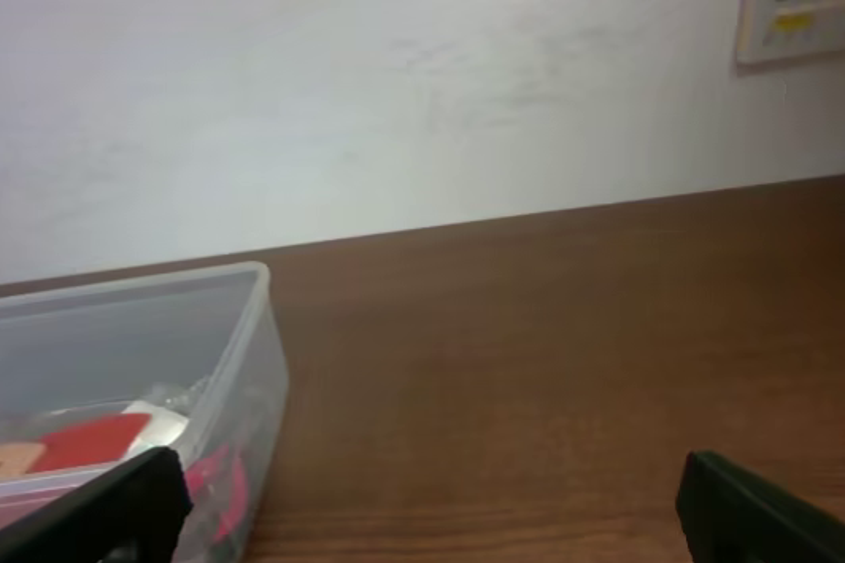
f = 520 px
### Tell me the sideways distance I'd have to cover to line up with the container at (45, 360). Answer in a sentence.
Measured left/right from the fingertips, the container sits 29.5 cm to the left.

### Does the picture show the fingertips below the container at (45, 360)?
Yes.

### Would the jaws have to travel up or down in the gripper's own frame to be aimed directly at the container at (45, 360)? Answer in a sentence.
For pointing at the container at (45, 360), the required vertical shift in the gripper's frame is down.

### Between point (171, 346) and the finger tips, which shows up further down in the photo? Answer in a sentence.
In the photo, the finger tips appear further down.

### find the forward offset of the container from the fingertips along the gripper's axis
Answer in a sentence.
The approach depth from the fingertips to the container is about 25.8 cm.

